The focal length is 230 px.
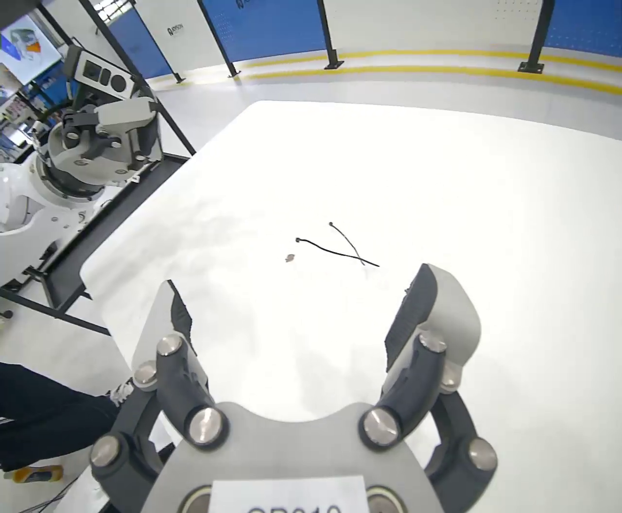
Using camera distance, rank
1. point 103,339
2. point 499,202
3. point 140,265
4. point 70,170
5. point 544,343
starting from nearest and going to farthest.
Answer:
point 544,343 < point 70,170 < point 499,202 < point 140,265 < point 103,339

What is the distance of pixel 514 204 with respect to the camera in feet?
0.861

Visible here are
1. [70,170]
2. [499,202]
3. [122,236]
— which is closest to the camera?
[70,170]

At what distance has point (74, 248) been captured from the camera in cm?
70.2

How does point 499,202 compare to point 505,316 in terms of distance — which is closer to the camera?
point 505,316

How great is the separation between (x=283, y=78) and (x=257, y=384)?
7.849 ft

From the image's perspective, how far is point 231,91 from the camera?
2.129 m

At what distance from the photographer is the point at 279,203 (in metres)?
0.374

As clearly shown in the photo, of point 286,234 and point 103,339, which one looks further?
point 103,339

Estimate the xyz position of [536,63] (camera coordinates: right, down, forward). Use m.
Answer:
(1.412, -1.160, 1.255)

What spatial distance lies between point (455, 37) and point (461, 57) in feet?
0.526

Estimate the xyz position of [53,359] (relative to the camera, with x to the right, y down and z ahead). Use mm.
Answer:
(-1175, 491, 1069)

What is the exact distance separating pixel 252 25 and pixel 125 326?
223.3cm

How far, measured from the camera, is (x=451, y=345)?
0.075 meters

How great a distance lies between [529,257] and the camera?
0.230m

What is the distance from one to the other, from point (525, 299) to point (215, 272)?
13.86 inches

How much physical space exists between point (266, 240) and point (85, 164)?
0.691ft

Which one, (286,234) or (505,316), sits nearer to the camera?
(505,316)

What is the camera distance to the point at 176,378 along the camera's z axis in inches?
2.82

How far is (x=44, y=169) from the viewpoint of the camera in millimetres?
233

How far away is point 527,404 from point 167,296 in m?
0.263

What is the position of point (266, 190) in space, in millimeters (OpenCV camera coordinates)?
(-62, -107, 400)

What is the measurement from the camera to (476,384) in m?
0.190
